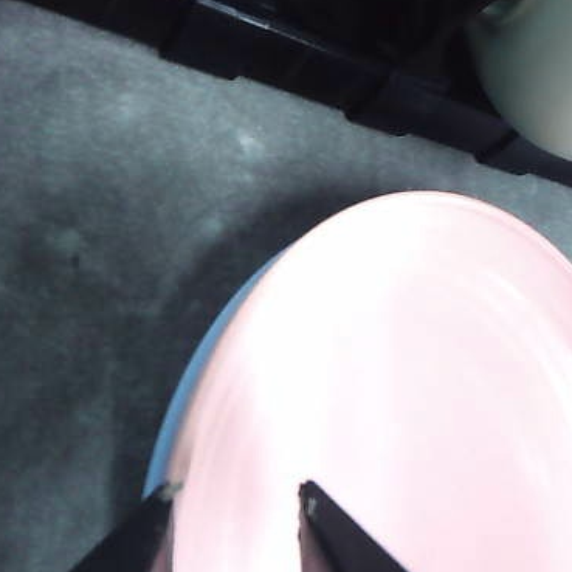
* **tool-frame up/down offset to the blue plate seen at (175,414):** up 0.7 cm
* **the pink plate seen at (430,430) lateral position vs fingertips:** right 5.8 cm
* **the blue plate seen at (175,414) along-axis offset from fingertips:** 2.2 cm
* **the blue plate seen at (175,414) lateral offset from jaws:** left 1.4 cm
